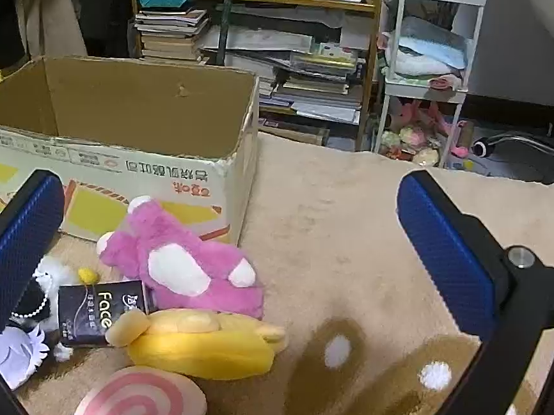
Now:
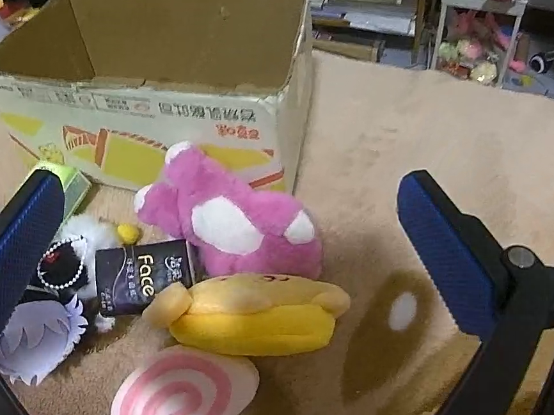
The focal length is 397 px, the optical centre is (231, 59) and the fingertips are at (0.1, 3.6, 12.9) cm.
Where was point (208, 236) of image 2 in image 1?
[161, 278]
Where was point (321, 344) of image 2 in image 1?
[265, 370]
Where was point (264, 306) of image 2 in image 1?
[215, 328]
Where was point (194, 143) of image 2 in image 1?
[153, 197]
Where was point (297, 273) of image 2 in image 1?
[240, 312]
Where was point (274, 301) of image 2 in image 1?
[223, 325]
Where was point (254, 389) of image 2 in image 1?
[204, 411]
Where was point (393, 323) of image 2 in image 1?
[328, 361]
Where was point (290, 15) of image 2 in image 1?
[242, 95]
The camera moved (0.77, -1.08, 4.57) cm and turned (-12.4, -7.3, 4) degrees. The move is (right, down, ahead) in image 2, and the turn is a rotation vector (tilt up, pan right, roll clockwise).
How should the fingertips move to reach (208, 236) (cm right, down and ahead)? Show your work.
In image 1: (161, 278)
Lens distortion: too large to triangulate
Depth ≈ 21.6 cm
Right of the camera ≈ -1.4 cm
Down from the camera ≈ 10.4 cm
Offset = (right, down, depth) - fingertips = (-1.4, 10.4, 21.6) - (0.1, 3.6, 12.9) = (-1.5, 6.8, 8.7) cm
Between the fingers? no
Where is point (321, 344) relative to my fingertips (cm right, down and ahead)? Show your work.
In image 1: (265, 370)
Lens distortion: too large to triangulate
Depth ≈ 15.4 cm
Right of the camera ≈ 4.4 cm
Down from the camera ≈ 14.1 cm
Offset = (right, down, depth) - fingertips = (4.4, 14.1, 15.4) - (0.1, 3.6, 12.9) = (4.3, 10.5, 2.5) cm
Between the fingers? no
